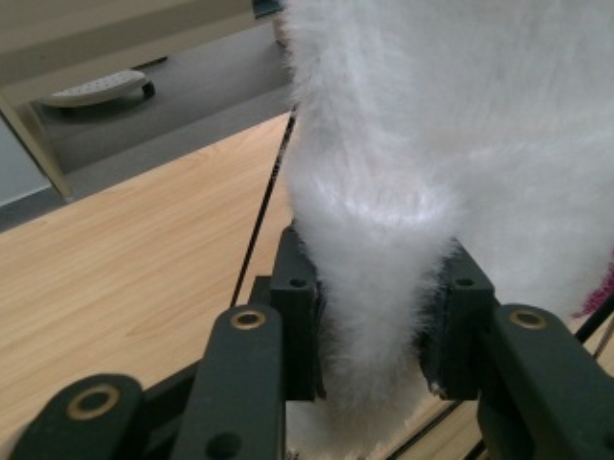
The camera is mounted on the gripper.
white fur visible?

yes

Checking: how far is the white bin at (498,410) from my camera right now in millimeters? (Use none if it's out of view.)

none

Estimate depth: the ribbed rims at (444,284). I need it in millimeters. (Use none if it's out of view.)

none

